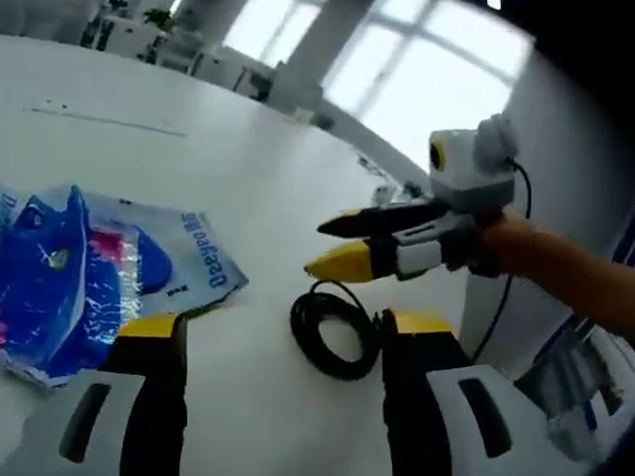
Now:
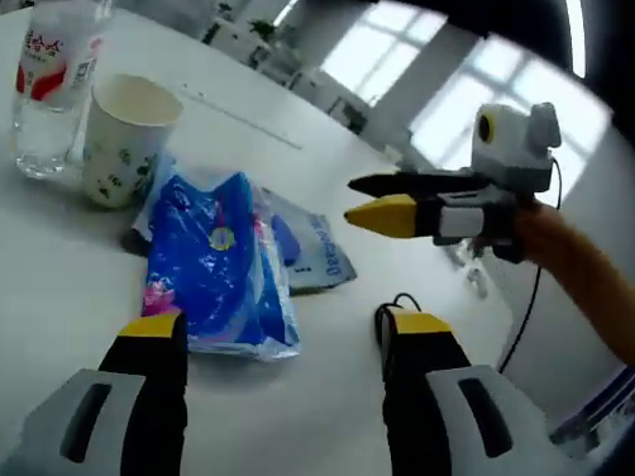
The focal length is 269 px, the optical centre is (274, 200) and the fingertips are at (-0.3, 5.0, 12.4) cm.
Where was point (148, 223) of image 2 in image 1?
out of view
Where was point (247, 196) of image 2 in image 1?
[82, 214]
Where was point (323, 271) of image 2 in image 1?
[204, 285]
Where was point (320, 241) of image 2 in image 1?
[197, 246]
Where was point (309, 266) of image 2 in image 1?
[185, 283]
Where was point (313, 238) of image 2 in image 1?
[188, 246]
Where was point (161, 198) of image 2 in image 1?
out of view
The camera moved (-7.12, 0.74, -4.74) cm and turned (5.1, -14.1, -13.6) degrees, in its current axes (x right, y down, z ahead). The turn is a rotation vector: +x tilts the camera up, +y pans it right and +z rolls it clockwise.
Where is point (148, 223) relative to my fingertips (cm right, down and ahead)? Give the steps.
Match in image 1: out of view, so can't triangulate
Estimated depth ≈ 16.7 cm
Right of the camera ≈ -8.5 cm
Down from the camera ≈ 1.6 cm
From the fingertips = (right, down, depth) − fingertips = (-8.5, 1.6, 16.7) − (-0.3, 5.0, 12.4) = (-8.2, -3.4, 4.3) cm
Would closing now pinch that exact spot? no
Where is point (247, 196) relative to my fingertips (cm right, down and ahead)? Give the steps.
Match in image 1: (82, 214)
Lens distortion: too large to triangulate
Estimated depth ≈ 20.8 cm
Right of the camera = (x − centre x) × depth ÷ focal length = (247 − 274) × 20.8 ÷ 269 = -2.1 cm
Down from the camera = (y − centre y) × depth ÷ focal length = (196 − 200) × 20.8 ÷ 269 = -0.3 cm
From the fingertips = (right, down, depth) − fingertips = (-2.1, -0.3, 20.8) − (-0.3, 5.0, 12.4) = (-1.8, -5.3, 8.4) cm
Would closing now pinch that exact spot? no
